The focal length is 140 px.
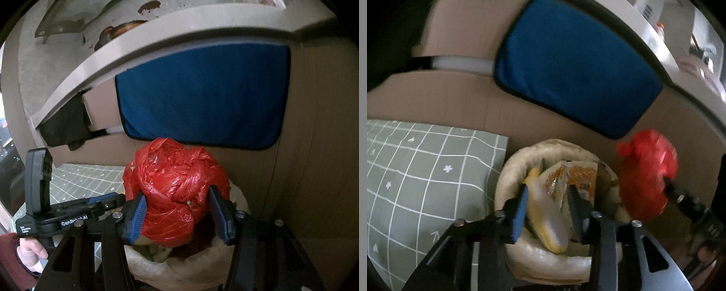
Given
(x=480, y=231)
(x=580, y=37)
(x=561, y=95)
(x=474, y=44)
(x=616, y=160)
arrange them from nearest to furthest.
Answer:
(x=480, y=231) → (x=474, y=44) → (x=580, y=37) → (x=561, y=95) → (x=616, y=160)

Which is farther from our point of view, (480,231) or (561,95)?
(561,95)

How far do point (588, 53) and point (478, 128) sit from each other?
0.832 feet

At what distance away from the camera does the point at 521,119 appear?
0.875 ft

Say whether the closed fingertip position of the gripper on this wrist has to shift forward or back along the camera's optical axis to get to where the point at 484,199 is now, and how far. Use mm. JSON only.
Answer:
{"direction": "forward", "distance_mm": 39}

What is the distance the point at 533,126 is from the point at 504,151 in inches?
3.06

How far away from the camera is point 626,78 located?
0.756ft

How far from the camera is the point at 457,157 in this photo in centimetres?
18.6

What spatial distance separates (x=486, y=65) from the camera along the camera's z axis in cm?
17.9

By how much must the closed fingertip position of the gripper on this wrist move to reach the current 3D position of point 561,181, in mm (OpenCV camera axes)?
(24, 16, 95)

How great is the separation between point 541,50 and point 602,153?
0.33m

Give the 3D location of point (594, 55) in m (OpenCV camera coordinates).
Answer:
(0.083, -0.171, 0.190)

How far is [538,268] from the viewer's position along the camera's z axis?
11.3cm

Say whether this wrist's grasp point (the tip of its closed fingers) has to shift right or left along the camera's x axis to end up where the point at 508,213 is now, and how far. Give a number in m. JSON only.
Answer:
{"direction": "left", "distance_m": 0.025}

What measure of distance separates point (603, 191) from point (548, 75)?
232 mm

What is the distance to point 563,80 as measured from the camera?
219 millimetres

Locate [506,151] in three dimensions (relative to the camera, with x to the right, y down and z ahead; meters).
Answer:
(-0.093, 0.001, 0.308)

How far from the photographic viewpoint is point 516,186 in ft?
0.59

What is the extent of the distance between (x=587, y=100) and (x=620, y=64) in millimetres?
108

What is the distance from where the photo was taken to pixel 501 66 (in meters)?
0.17

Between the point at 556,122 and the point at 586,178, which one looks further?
the point at 556,122

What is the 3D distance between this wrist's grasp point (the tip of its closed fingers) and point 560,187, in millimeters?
93

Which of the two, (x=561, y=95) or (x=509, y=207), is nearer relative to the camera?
(x=509, y=207)

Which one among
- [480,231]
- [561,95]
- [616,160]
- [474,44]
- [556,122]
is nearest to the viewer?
[480,231]

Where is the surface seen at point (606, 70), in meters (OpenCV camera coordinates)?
(0.113, -0.155, 0.213)

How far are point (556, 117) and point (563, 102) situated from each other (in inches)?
1.44

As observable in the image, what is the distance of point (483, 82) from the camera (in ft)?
0.65
